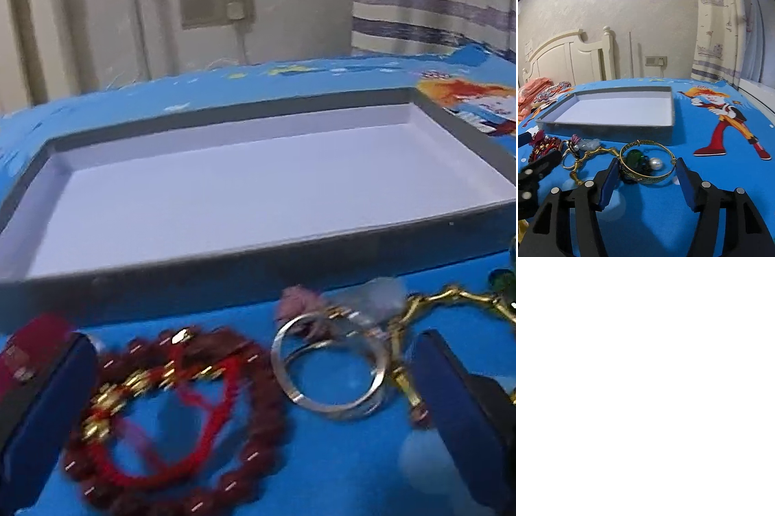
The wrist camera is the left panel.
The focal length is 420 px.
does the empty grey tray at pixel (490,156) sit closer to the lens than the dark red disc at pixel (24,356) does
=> No
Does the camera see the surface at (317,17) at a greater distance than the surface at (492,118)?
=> Yes
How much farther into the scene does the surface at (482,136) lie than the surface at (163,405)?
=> 9 centimetres
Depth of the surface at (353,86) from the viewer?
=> 43 centimetres
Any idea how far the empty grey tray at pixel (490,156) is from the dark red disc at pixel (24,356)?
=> 27 centimetres
